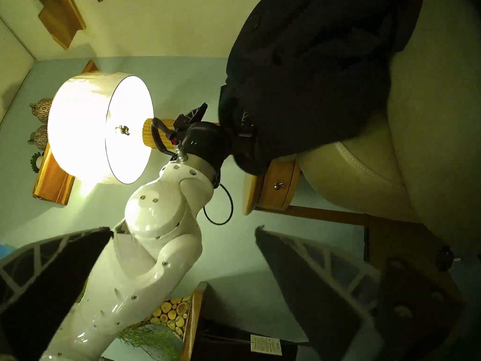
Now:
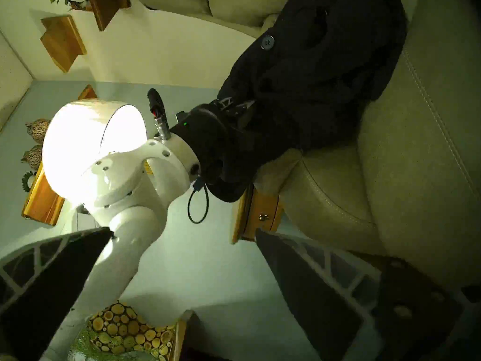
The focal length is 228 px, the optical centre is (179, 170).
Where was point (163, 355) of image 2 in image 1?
[180, 327]
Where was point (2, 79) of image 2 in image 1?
[3, 62]
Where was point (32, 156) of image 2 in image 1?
[38, 137]
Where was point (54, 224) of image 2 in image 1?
[65, 203]
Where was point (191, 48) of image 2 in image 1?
[196, 14]
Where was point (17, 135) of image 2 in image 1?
[22, 117]
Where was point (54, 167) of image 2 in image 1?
[61, 146]
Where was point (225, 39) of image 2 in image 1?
out of view
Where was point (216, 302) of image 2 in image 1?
[230, 274]
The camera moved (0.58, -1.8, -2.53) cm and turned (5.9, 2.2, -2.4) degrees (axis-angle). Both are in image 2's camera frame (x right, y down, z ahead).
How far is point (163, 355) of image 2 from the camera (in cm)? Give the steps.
Same point in image 1: (180, 327)
Lens distortion: too large to triangulate
Estimated depth ≈ 76.0 cm
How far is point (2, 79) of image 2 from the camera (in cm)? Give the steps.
Same point in image 1: (3, 62)
Lens distortion: too large to triangulate
Estimated depth ≈ 160.5 cm
